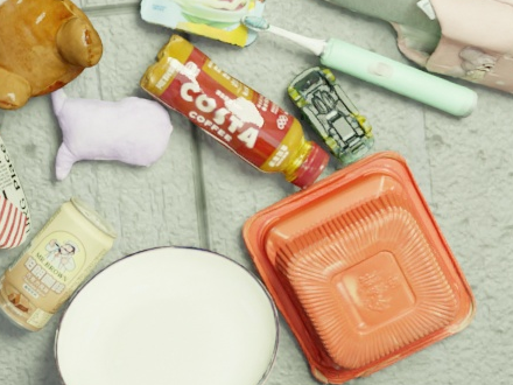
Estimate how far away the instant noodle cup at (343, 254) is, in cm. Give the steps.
Endpoints: (315, 183), (403, 358)
True span ≈ 17.3 cm
Span in pixels = √((403 − 315)² + (358 − 183)²) = 196 px
Focal length ≈ 1070 px
Depth = focal length × true span ÷ span in pixels = 1070 × 17.3 ÷ 196 = 94.4 cm
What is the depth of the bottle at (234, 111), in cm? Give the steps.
Endpoints: (155, 58), (318, 177)
True span ≈ 17.7 cm
Span in pixels = √((318 − 155)² + (177 − 58)²) = 202 px
Depth = focal length × true span ÷ span in pixels = 1070 × 17.7 ÷ 202 = 93.8 cm
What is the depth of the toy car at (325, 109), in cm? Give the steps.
Endpoints: (301, 71), (362, 157)
True span ≈ 9.3 cm
Span in pixels = √((362 − 301)² + (157 − 71)²) = 105 px
Depth = focal length × true span ÷ span in pixels = 1070 × 9.3 ÷ 105 = 94.8 cm
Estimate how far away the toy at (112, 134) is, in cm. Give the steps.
Endpoints: (59, 128), (173, 128)
True span ≈ 10.1 cm
Span in pixels = 173 − 59 = 114 px
Depth = focal length × true span ÷ span in pixels = 1070 × 10.1 ÷ 114 = 94.8 cm
